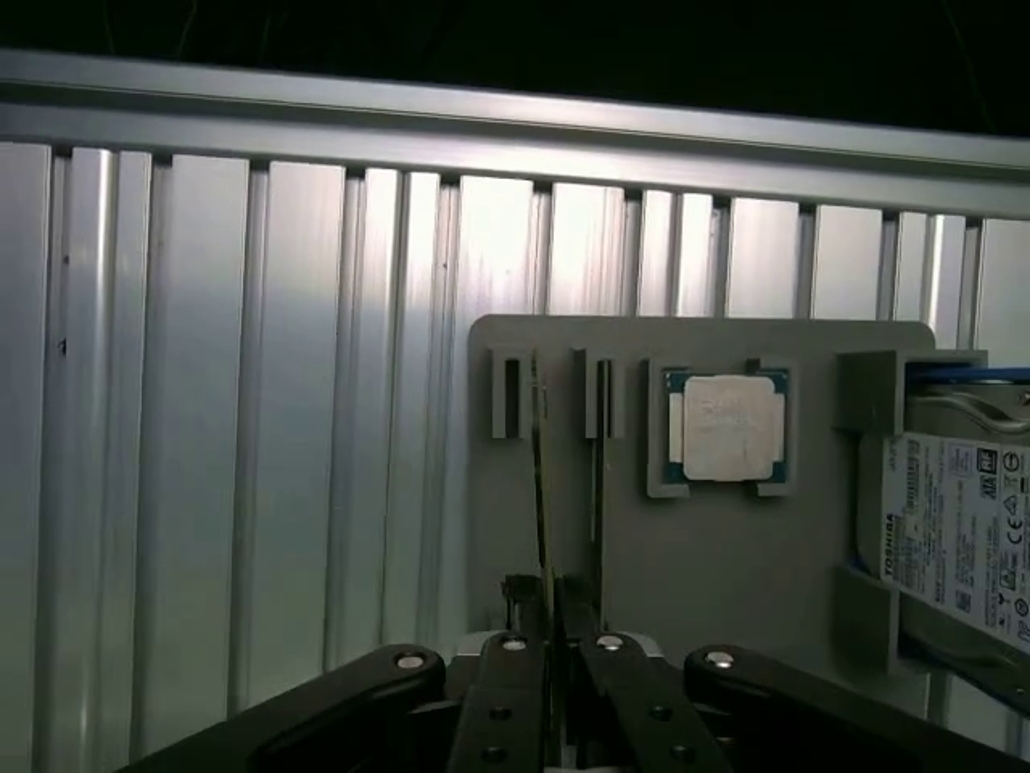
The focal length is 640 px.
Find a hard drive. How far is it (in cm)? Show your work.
Pixel: (966, 532)
Edges: (943, 371), (943, 665)
Size in pixels = 665 - 371 = 294 px
True size ~ 10.6 cm
Distance = focal length * true size / size in pixels = 640 * 10.6 / 294 = 23.1 cm
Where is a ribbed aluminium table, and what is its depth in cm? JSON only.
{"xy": [243, 403], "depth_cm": 26.7}
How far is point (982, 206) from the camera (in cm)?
29.0
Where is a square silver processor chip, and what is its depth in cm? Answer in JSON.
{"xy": [728, 427], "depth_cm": 26.0}
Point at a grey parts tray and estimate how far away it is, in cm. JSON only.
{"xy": [708, 566], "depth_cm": 27.3}
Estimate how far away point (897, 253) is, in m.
0.288
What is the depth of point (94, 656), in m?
0.264
